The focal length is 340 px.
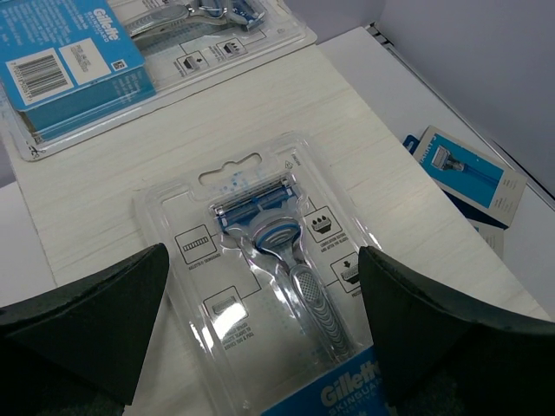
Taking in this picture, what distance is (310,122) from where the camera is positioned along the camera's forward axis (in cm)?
20.0

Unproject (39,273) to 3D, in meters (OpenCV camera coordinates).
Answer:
(-0.342, 0.089, 0.489)

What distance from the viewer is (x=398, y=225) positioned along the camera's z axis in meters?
0.18

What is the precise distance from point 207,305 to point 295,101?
0.13m

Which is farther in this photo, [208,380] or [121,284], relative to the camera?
[208,380]

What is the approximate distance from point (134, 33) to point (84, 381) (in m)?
0.19

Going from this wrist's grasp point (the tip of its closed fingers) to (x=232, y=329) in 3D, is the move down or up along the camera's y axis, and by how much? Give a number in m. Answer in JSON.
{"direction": "down", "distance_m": 0.035}

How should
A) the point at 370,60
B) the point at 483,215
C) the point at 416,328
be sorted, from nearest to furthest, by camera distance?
the point at 416,328, the point at 483,215, the point at 370,60

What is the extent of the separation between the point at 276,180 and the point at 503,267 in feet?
0.41

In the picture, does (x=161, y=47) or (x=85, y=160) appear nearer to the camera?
(x=85, y=160)

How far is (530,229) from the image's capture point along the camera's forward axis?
0.57 m

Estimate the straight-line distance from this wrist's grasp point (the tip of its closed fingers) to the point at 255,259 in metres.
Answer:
0.02

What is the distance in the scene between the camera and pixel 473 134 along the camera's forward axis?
65.7 cm

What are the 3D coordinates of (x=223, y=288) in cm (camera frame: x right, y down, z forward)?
(-2.4, 3.5, 15.8)

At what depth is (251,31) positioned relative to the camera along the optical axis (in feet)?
0.73

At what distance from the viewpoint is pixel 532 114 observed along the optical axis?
0.61 metres

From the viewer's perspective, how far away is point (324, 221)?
0.571 feet

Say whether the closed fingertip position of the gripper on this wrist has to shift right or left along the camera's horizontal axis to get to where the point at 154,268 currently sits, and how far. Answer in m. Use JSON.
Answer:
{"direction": "left", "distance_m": 0.042}

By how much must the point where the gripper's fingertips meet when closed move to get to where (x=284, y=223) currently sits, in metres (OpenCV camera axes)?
(0.009, -0.012, 0.014)

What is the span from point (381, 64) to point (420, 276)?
71.1cm

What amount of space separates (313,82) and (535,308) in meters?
0.17

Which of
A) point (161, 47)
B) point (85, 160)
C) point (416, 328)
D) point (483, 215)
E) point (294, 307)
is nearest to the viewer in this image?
point (416, 328)

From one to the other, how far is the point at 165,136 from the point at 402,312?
0.15 meters

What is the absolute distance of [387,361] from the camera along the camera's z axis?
112 mm

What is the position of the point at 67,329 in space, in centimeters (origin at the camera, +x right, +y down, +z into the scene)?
(-4.8, 2.7, 7.7)

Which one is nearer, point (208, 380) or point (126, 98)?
point (208, 380)

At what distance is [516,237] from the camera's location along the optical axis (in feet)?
1.85
